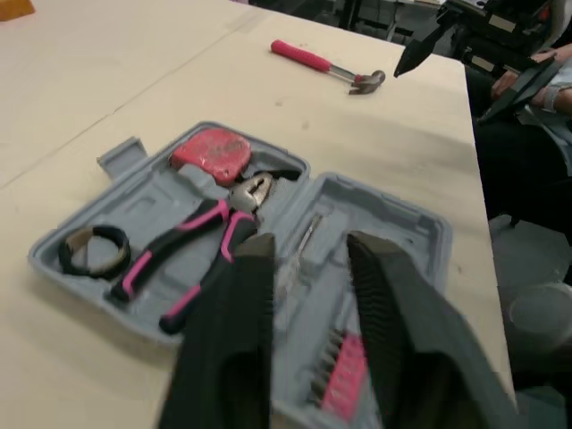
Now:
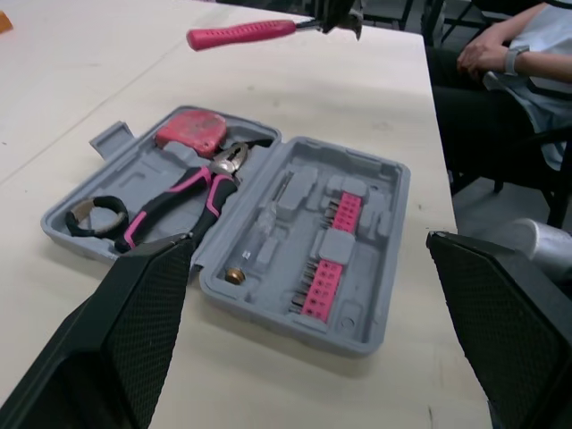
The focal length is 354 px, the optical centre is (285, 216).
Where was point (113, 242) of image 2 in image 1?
[109, 286]
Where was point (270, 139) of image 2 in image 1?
[297, 171]
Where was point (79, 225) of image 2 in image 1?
[74, 259]
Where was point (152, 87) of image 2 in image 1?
[174, 93]
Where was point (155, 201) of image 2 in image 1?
[162, 239]
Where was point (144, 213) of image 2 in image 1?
[149, 253]
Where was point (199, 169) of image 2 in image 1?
[216, 203]
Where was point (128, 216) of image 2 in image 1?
[130, 254]
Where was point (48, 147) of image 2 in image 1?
[53, 154]
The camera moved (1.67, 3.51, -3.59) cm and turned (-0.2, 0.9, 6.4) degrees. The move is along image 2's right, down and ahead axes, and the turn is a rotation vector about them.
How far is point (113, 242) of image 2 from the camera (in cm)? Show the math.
Match in image 1: (109, 286)
Lens distortion: small
Without the rotation = (109, 286) rotated by (0.2, -0.9, -6.4) degrees = (111, 305)
Parallax in y = 305 - 242 = 63 px
Pixels from centre = 305 - 216 = 89 px
Depth = (focal length * move down - pixels from centre * move ahead) / parallax = (354 * 3.51 - 89 * (-3.59)) / 63 = (1242.54 - (-319.51)) / 63 = 1562.05 / 63 = 24.8 cm
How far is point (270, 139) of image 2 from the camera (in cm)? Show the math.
Match in image 1: (297, 171)
Lens distortion: small
Without the rotation = (297, 171) rotated by (0.2, -0.9, -6.4) degrees = (286, 169)
Parallax in y = 169 - 139 = 30 px
Pixels from centre = 169 - 216 = -47 px
Depth = (focal length * move down - pixels from centre * move ahead) / parallax = (354 * 3.51 - (-47) * (-3.59)) / 30 = (1242.54 - 168.73) / 30 = 1073.81 / 30 = 35.8 cm
